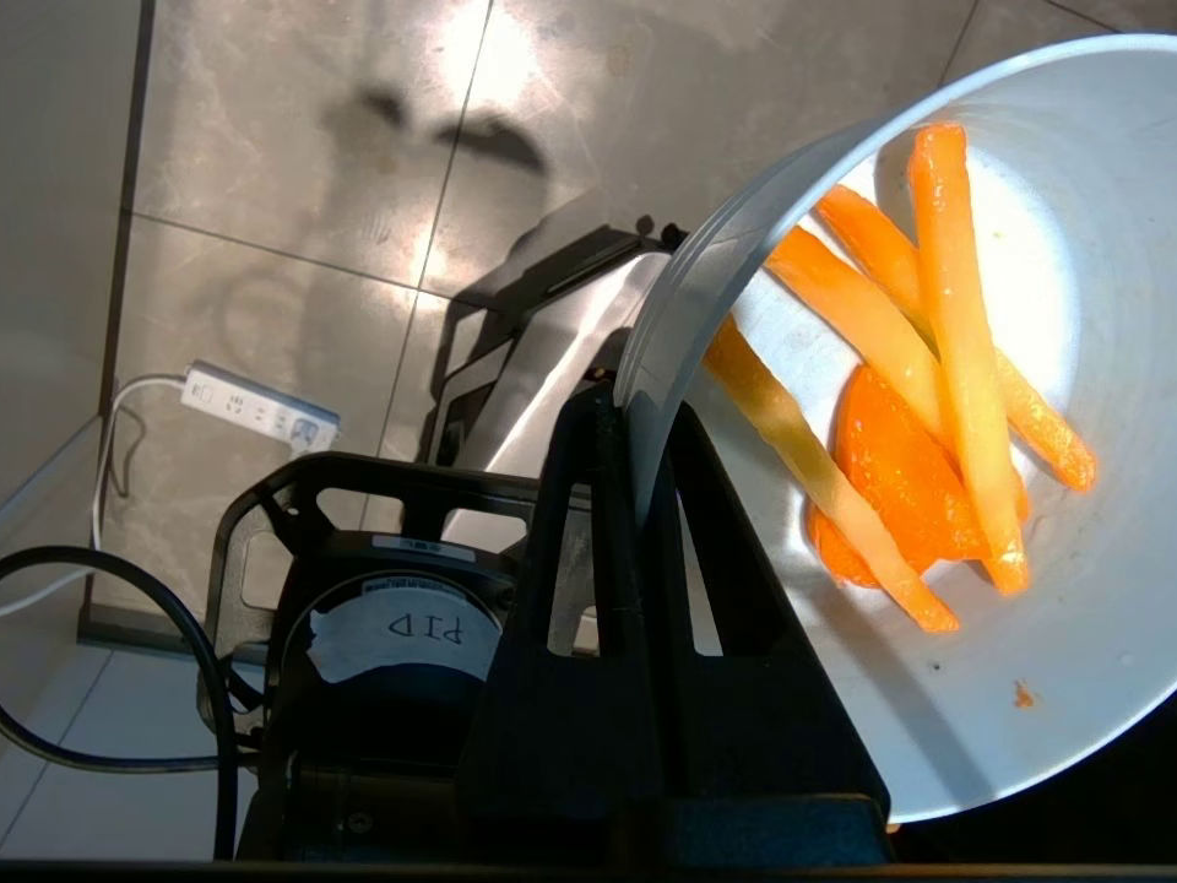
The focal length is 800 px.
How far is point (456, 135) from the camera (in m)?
1.02
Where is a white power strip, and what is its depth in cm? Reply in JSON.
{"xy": [221, 394], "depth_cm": 109.7}
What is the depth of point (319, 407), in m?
1.15
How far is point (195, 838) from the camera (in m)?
0.96
